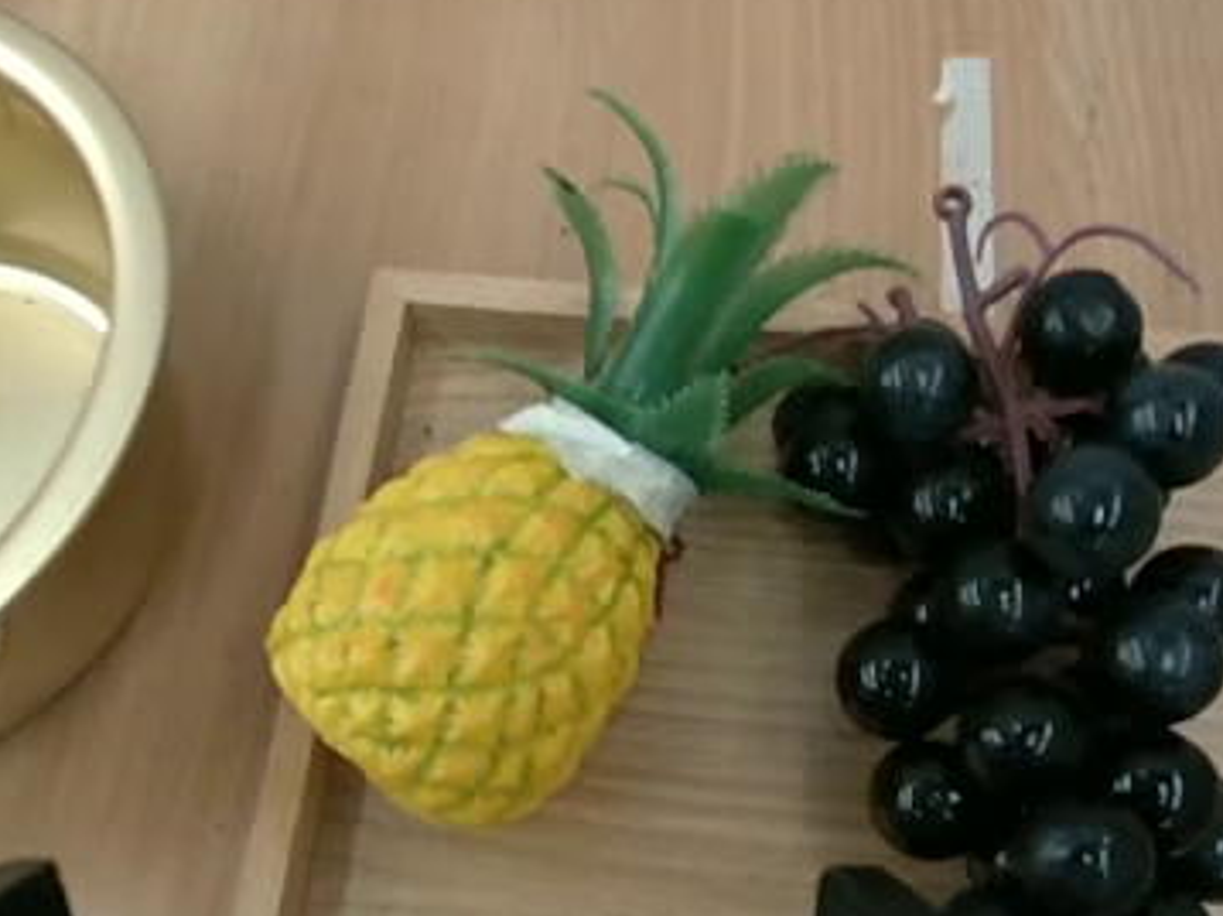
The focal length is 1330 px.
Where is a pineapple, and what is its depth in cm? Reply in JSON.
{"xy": [459, 637], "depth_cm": 20.5}
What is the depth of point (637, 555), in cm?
22.5
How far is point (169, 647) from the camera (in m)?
0.277
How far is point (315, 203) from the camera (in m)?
0.321
